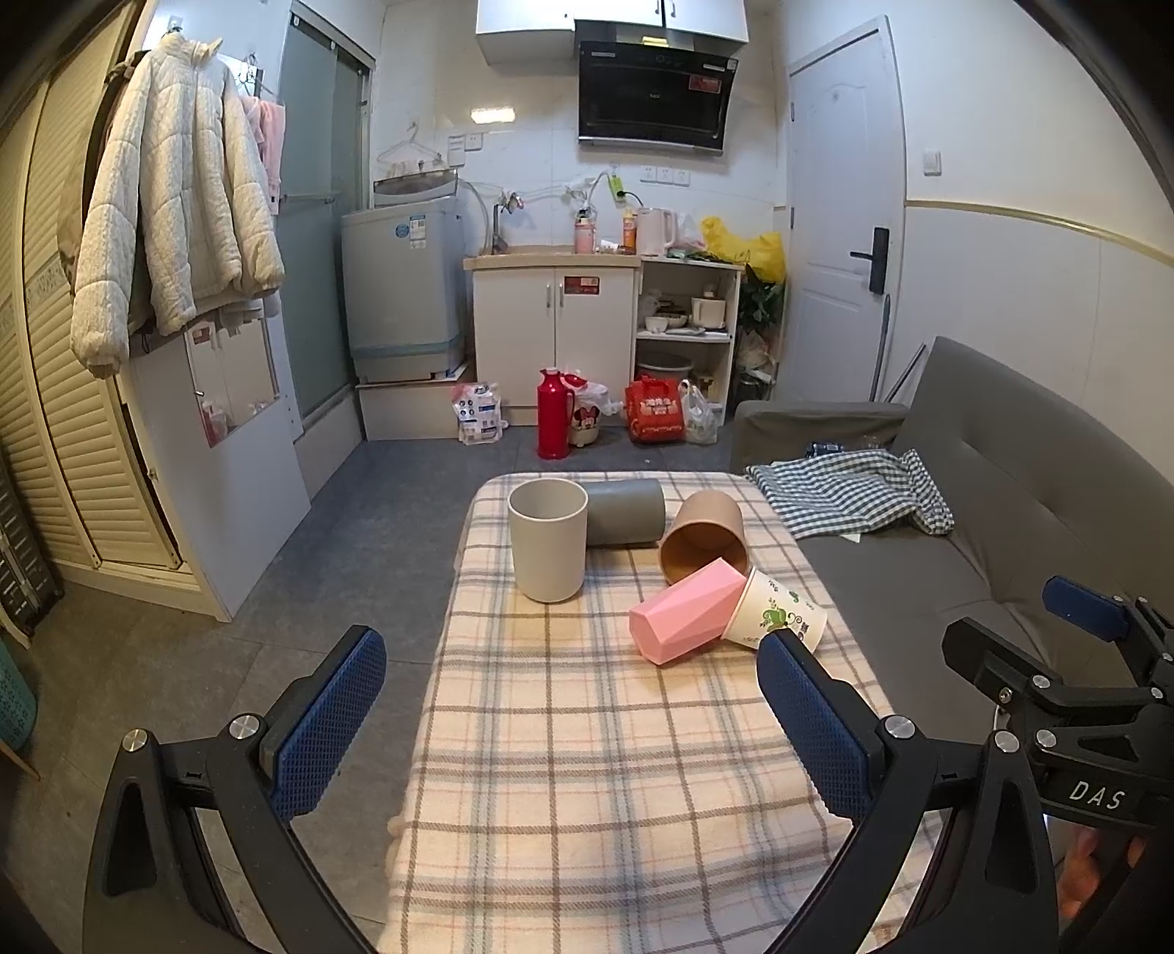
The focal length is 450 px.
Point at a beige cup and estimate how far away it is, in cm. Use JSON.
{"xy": [548, 558], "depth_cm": 40.1}
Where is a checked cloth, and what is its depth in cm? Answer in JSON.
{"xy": [853, 492], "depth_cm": 91.9}
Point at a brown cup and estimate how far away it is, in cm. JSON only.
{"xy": [703, 511], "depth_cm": 42.5}
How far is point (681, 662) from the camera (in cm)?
36.9
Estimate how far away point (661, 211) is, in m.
1.704
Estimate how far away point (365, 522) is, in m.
1.439
